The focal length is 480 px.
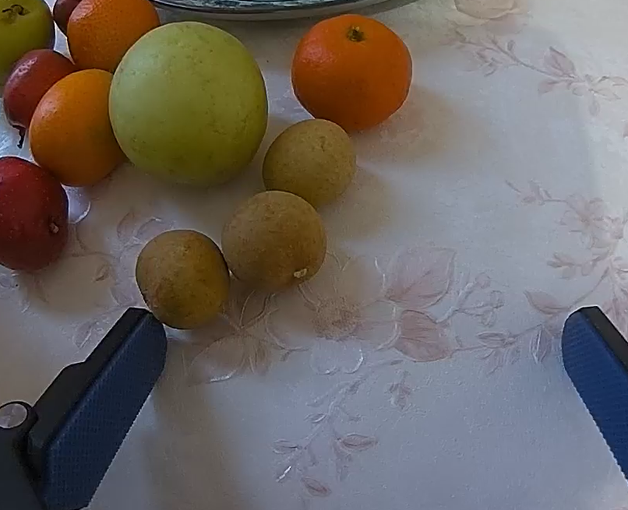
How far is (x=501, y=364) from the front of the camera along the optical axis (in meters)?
0.11

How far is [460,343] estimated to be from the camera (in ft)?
0.38

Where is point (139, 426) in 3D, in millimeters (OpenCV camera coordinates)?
(-45, 45, 112)

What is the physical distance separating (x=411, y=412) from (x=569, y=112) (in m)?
0.11

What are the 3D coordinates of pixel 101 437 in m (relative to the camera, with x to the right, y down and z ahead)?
(-0.041, 0.036, 0.082)

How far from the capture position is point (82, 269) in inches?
5.16

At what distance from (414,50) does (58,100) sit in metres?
0.12

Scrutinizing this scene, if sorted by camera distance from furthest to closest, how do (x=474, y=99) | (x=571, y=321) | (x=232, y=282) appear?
1. (x=474, y=99)
2. (x=232, y=282)
3. (x=571, y=321)

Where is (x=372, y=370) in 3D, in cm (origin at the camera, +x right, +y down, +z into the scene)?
(1.4, 2.8, 11.4)

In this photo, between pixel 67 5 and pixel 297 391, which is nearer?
pixel 297 391

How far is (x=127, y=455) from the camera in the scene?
109mm

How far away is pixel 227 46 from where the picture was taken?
11.5cm

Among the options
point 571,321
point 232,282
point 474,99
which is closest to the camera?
point 571,321

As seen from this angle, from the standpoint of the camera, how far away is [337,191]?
12.3 cm

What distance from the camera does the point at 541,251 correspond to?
0.402ft

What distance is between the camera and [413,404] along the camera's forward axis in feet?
0.36

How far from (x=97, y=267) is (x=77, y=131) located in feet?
0.13

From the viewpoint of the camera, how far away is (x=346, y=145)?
0.12 m

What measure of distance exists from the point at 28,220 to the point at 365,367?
0.10 metres

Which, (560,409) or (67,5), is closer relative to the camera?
(560,409)

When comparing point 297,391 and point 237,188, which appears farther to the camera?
point 237,188

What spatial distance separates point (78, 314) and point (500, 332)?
11.4cm

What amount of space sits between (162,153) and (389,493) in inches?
3.82
